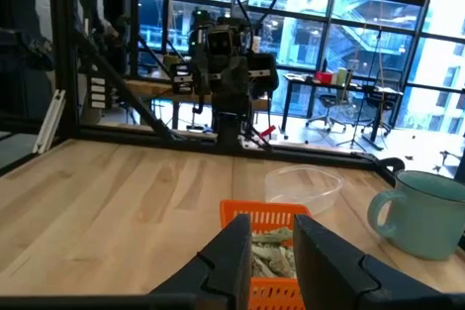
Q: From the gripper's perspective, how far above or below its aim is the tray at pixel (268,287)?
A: 14 cm down
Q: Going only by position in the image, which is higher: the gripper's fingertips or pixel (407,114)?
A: pixel (407,114)
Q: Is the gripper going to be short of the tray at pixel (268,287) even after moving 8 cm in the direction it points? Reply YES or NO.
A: YES
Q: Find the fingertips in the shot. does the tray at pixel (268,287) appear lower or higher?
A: lower
